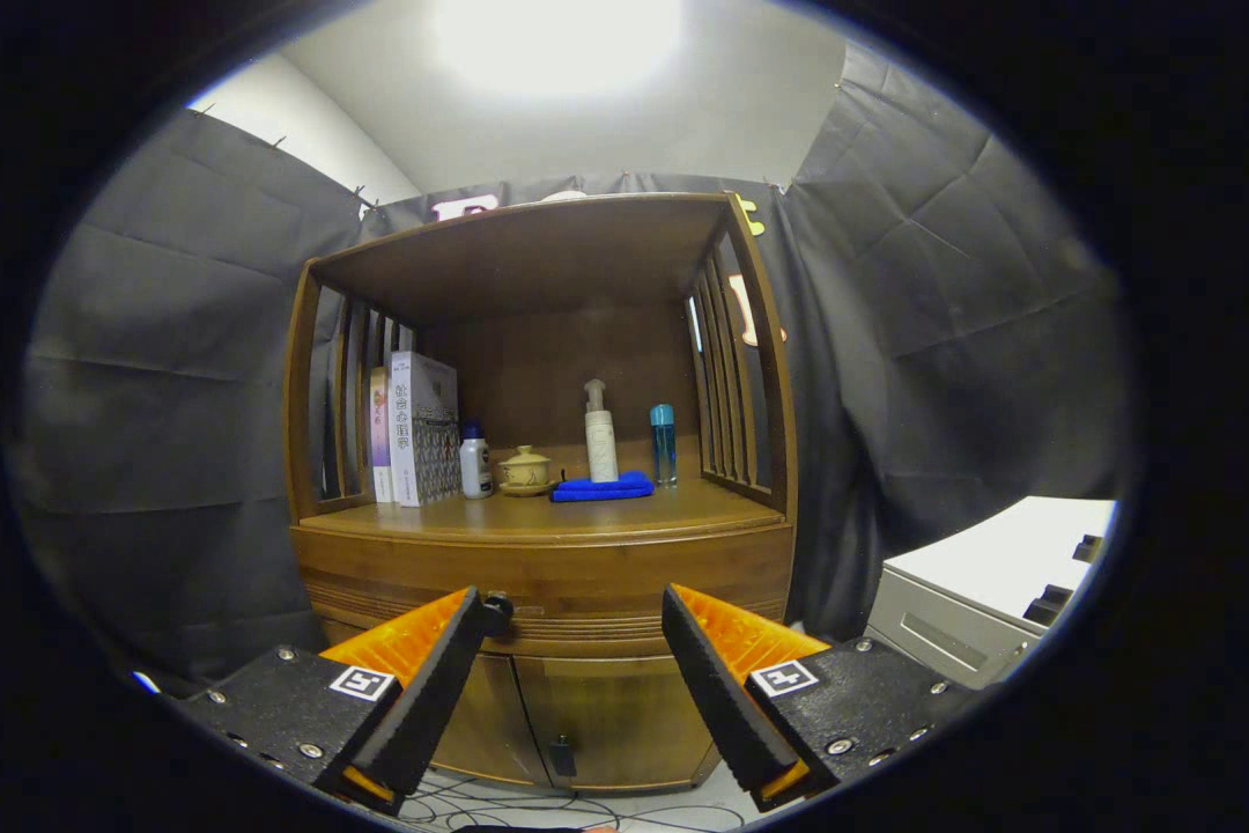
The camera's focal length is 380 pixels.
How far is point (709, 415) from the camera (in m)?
0.56
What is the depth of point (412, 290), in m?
0.51
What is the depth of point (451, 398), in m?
0.62
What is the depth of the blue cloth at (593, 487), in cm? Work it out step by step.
Actual size ~ 13.0 cm
Opposite edges: (553, 492), (651, 482)
Apparent size = sqrt((651 - 553)**2 + (492 - 482)**2) = 99 px
Depth = focal length * actual size / apparent size = 380 * 13.0 / 99 = 49.9 cm
